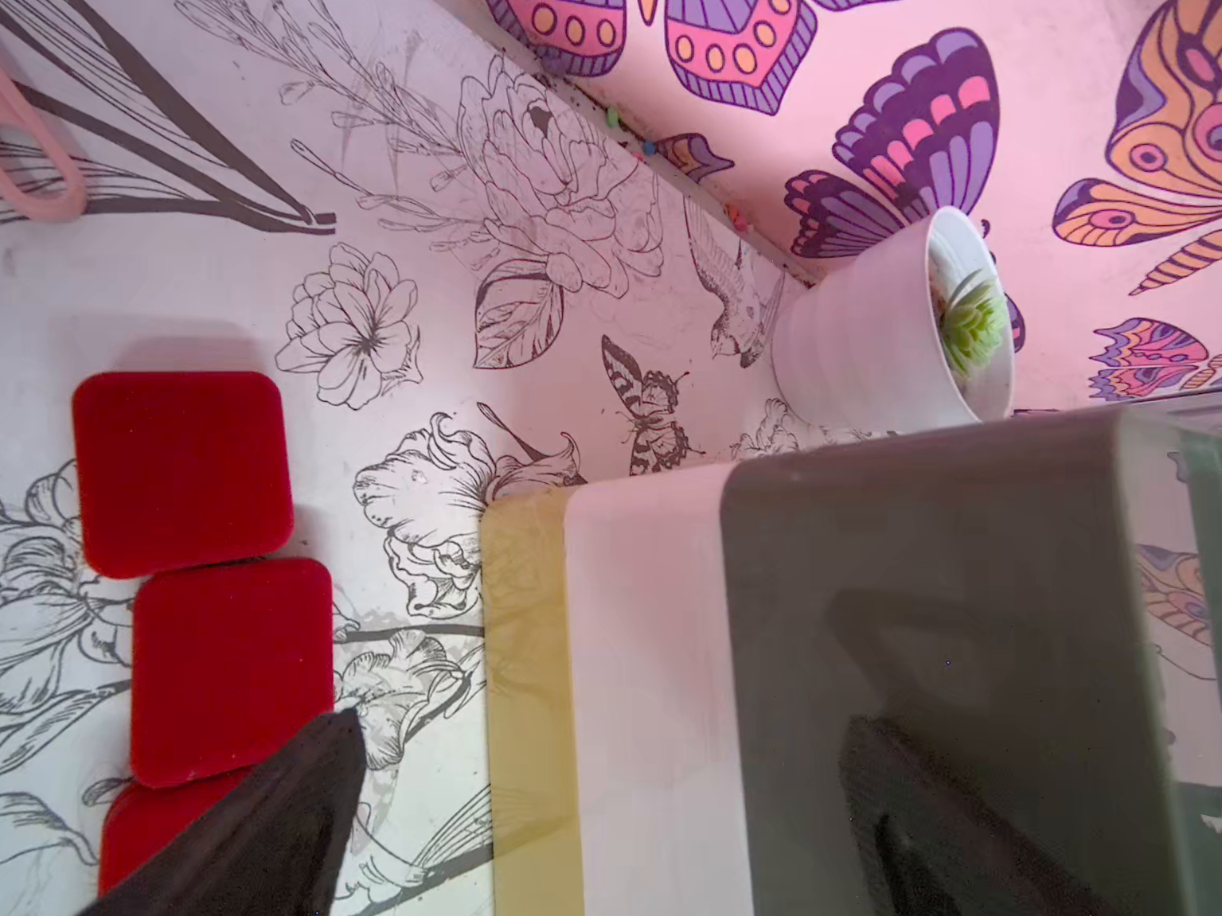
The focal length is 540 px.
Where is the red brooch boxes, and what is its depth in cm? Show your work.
Location: (182, 470)
Endpoints: (174, 371), (191, 566)
Size in pixels = sqrt((191 - 174)**2 + (566 - 371)**2) = 196 px
Actual size ~ 5.8 cm
Depth = focal length * actual size / size in pixels = 540 * 5.8 / 196 = 16.0 cm
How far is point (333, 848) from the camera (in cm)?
8.4
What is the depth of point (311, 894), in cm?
7.8
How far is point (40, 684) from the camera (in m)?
0.158
